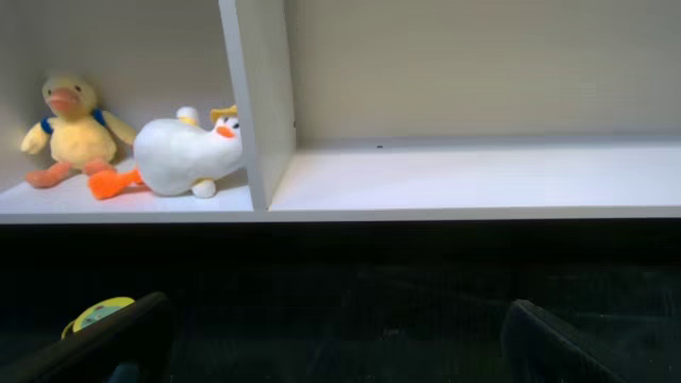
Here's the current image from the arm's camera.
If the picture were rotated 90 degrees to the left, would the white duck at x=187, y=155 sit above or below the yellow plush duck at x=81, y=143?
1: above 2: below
1: above
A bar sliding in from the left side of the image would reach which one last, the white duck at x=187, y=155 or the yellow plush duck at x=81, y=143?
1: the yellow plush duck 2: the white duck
2: the white duck
